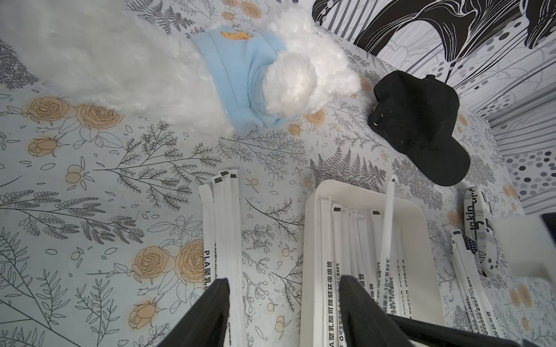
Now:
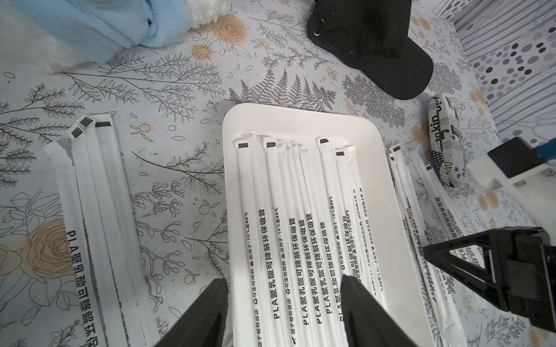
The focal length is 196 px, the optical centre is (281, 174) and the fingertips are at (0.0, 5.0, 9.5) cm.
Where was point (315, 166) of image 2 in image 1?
[368, 233]
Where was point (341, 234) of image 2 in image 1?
[386, 299]
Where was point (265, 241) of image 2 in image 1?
[330, 289]
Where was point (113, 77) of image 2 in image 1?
[240, 142]
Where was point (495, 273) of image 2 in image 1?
out of view
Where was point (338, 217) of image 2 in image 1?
[383, 282]
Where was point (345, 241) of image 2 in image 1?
[388, 305]
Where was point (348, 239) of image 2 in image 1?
[391, 304]
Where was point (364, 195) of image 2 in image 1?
[405, 266]
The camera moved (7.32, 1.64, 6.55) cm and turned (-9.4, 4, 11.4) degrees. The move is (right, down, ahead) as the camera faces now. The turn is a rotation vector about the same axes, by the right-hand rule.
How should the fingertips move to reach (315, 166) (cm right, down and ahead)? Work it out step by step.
In image 1: (368, 233)
Lens distortion: small
Corrected for the turn = (368, 233) rotated by (9.4, -4, -11.4) degrees = (356, 183)
Shift in x = 356 - 315 = 41 px
Pixels from centre = 356 - 281 = 75 px
Depth = (focal length · move right - pixels from centre · move ahead) / shift = (196 · 7.32 - 75 · 6.55) / 41 = (1434.72 - 491.25) / 41 = 943.47 / 41 = 23.0 cm
Right of the camera = (x - centre x) · depth / focal length = (315 - 281) · 23.0 / 196 = 4.0 cm
Down from the camera = (y - centre y) · depth / focal length = (166 - 174) · 23.0 / 196 = -0.9 cm
From the fingertips = (right, down, depth) - fingertips = (4.0, -0.9, 23.0) - (0.0, 5.0, 9.5) = (4.0, -5.9, 13.5) cm
Would the fingertips close on that exact spot? no
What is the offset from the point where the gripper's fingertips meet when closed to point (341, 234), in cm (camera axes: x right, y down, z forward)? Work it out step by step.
In image 1: (386, 299)
Lens distortion: small
Corrected for the turn = (386, 299) rotated by (9.4, -4, -11.4) degrees = (379, 236)
Shift in x = 379 - 341 = 38 px
Pixels from centre = 379 - 281 = 98 px
Depth = (focal length · move right - pixels from centre · move ahead) / shift = (196 · 7.32 - 98 · 6.55) / 38 = (1434.72 - 641.9) / 38 = 792.82 / 38 = 20.9 cm
Right of the camera ≈ 6.4 cm
Down from the camera ≈ 6.1 cm
From the fingertips = (right, down, depth) - fingertips = (6.4, 6.1, 20.9) - (0.0, 5.0, 9.5) = (6.4, 1.1, 11.4) cm
Would the fingertips close on that exact spot? no
